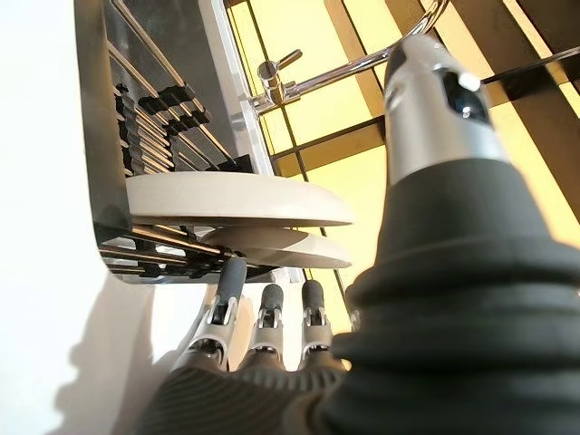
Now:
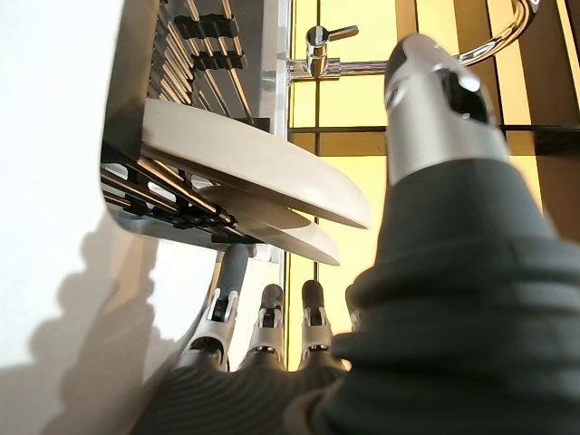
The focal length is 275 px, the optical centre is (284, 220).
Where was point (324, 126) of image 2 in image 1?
[302, 143]
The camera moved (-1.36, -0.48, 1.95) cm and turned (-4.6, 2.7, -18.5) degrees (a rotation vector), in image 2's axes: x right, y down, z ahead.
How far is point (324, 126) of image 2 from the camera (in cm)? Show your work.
In image 1: (302, 143)
Lens distortion: small
Without the rotation = (302, 143) rotated by (4.6, -2.7, 18.5) degrees = (317, 127)
Shift in x = 317 − 324 = -7 px, too small to triangulate
Depth by eye ≈ 60.1 cm
